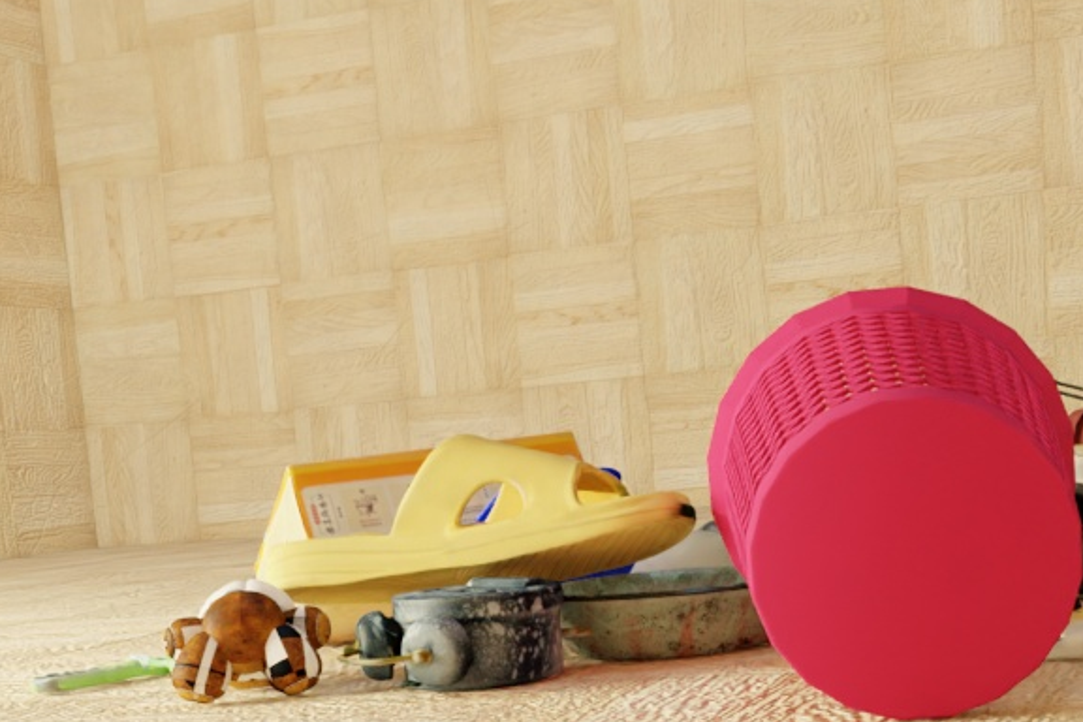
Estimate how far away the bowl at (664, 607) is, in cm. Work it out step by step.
Edges: (562, 619), (755, 607)
Real size parallel to the image plane ≈ 10.9 cm
Size in pixels = √((755 − 562)² + (619 − 607)²) = 193 px
Focal length ≈ 1730 px
Distance from the camera = focal length × real size / size in pixels = 1730 × 10.9 / 193 = 97.7 cm
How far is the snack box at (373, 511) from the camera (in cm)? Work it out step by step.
Edges: (273, 497), (580, 459)
Real size parallel to the image plane ≈ 20.4 cm
Size in pixels = √((580 − 273)² + (497 − 459)²) = 309 px
Distance from the camera = focal length × real size / size in pixels = 1730 × 20.4 / 309 = 114.2 cm
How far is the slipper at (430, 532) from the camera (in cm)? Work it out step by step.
Edges: (256, 568), (687, 497)
Real size parallel to the image plane ≈ 24.1 cm
Size in pixels = √((687 − 256)² + (568 − 497)²) = 437 px
Distance from the camera = focal length × real size / size in pixels = 1730 × 24.1 / 437 = 95.4 cm
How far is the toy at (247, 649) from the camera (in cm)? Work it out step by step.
Edges: (166, 640), (329, 640)
Real size parallel to the image plane ≈ 8.8 cm
Size in pixels = 329 − 166 = 163 px
Distance from the camera = focal length × real size / size in pixels = 1730 × 8.8 / 163 = 93.4 cm
